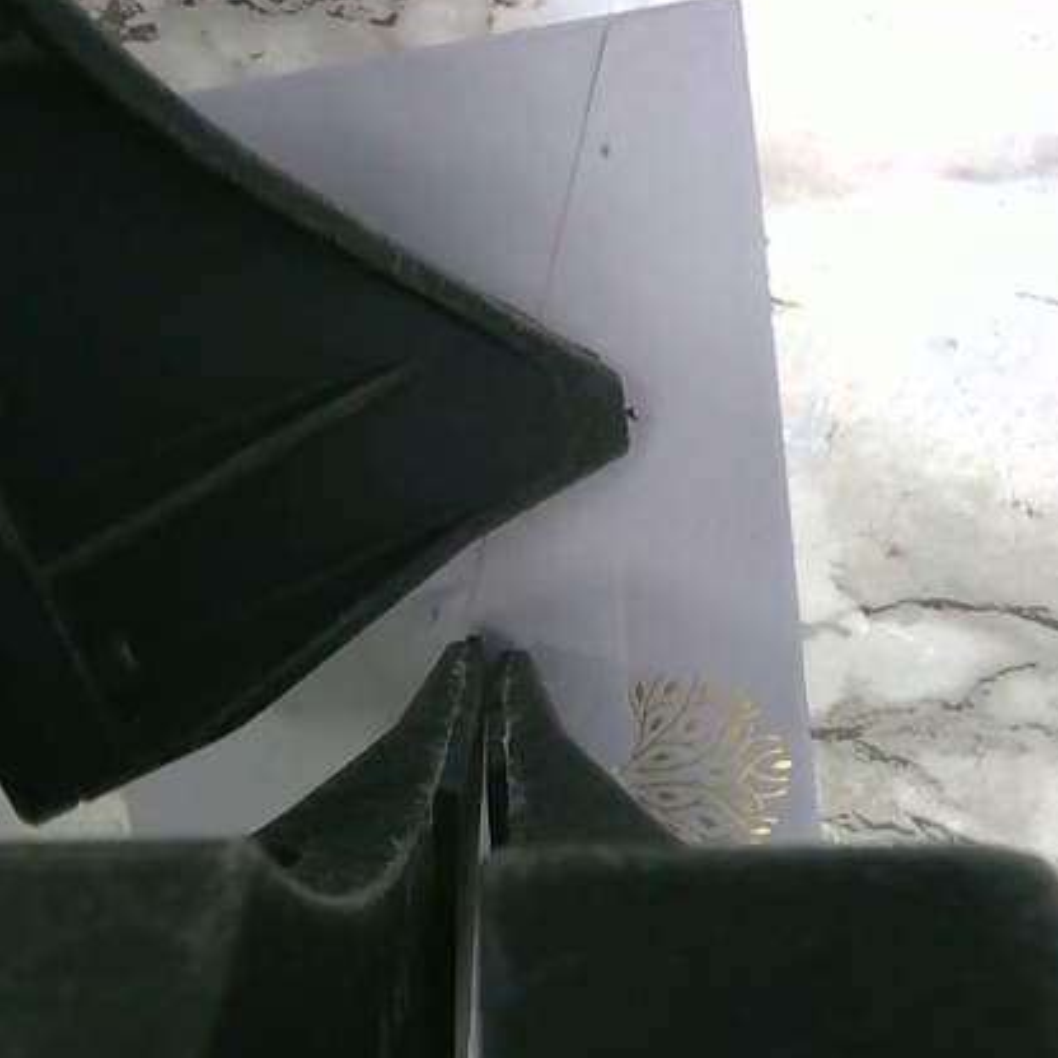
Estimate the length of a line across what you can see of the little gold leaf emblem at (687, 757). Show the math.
True size ~ 2.4 cm
Opposite edges: (633, 748), (788, 774)
Size in pixels = sqrt((788 - 633)**2 + (774 - 748)**2) = 157 px
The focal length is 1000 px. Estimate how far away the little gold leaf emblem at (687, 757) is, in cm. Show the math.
Distance = focal length * true size / size in pixels = 1000 * 2.4 / 157 = 15.3 cm
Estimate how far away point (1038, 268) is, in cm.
13.7
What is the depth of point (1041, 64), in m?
0.133
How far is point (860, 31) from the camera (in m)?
0.135
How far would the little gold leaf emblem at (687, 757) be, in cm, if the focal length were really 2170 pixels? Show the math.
Distance = focal length * true size / size in pixels = 2170 * 2.4 / 157 = 33.2 cm
